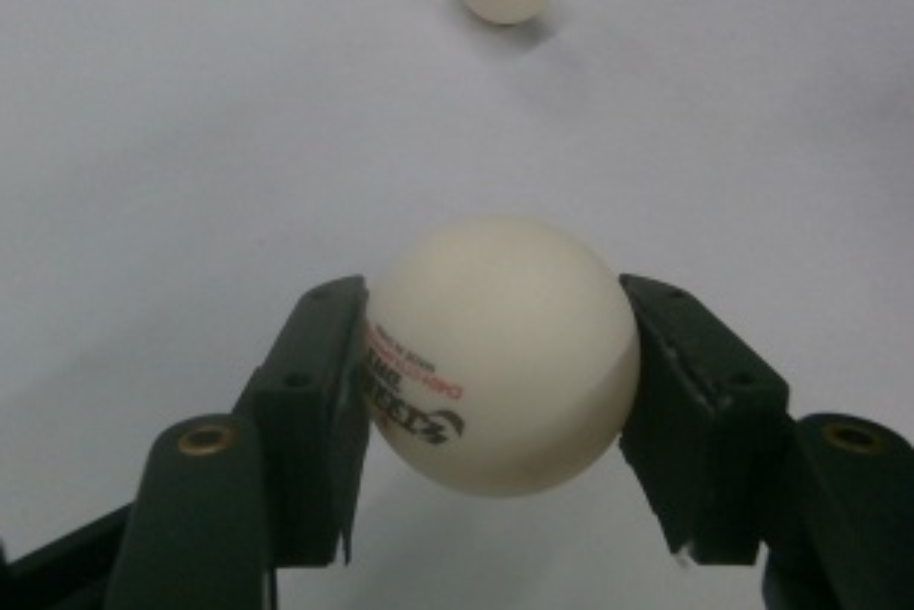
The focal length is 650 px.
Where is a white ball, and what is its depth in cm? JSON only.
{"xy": [501, 361], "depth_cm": 6.7}
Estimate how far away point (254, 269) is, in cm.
18.1
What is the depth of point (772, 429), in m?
0.065
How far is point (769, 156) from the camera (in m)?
0.248
